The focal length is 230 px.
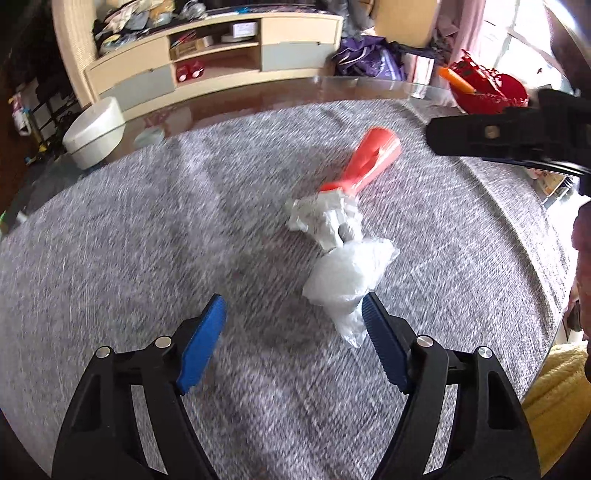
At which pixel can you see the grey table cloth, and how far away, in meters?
(147, 258), 0.140 meters

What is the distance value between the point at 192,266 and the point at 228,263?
2.6 cm

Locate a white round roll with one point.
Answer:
(94, 133)

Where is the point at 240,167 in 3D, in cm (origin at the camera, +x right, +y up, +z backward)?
(-4.9, 6.1, -18.8)

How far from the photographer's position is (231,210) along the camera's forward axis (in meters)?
0.164

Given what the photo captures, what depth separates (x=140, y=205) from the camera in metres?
0.163

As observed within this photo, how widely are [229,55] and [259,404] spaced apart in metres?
1.678

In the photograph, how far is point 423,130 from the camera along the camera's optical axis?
249 mm

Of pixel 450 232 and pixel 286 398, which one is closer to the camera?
pixel 286 398

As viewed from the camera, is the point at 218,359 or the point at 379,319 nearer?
the point at 379,319

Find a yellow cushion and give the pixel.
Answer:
(554, 391)

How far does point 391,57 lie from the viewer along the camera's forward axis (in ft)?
3.516

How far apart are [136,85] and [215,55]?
54.5cm

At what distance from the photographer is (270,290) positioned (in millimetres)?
137

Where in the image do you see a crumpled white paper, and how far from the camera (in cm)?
[325,218], 12.9 cm

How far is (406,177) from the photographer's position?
198mm

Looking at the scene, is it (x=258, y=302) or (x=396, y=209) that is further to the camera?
(x=396, y=209)

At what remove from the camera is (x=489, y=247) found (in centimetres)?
16.3

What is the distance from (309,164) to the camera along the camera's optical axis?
0.195 meters

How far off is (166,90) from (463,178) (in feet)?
4.586

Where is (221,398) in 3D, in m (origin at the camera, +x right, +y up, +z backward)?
(-0.042, -0.091, -0.100)

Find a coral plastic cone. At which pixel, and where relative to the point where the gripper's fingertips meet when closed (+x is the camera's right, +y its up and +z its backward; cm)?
(369, 162), offset (5.6, 9.2, -3.0)

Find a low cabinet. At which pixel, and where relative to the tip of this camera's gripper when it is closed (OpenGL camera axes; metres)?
(221, 55), offset (-0.481, 1.204, -0.922)
